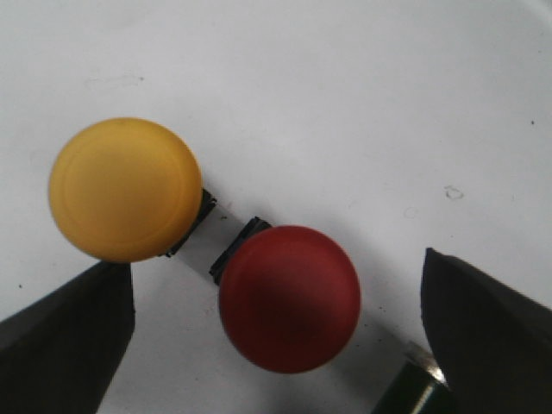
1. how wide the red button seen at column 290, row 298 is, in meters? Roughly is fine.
around 0.04 m
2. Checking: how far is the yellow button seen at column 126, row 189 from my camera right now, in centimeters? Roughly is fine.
around 11 cm
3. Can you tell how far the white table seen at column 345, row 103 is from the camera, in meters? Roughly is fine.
around 0.20 m
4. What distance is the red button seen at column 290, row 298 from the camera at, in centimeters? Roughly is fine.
around 11 cm
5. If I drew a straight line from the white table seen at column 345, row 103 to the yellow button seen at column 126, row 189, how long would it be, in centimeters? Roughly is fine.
around 12 cm
